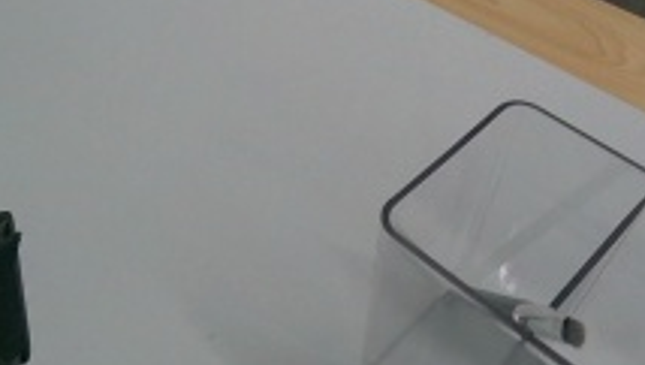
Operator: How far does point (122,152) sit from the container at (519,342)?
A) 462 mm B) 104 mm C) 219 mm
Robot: C) 219 mm
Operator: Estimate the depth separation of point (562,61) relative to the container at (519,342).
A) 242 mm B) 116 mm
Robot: A) 242 mm
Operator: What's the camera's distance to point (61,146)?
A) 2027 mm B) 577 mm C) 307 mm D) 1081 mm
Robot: C) 307 mm
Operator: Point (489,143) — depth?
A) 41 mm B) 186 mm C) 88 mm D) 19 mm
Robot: B) 186 mm
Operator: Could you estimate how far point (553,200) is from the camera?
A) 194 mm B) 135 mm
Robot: A) 194 mm
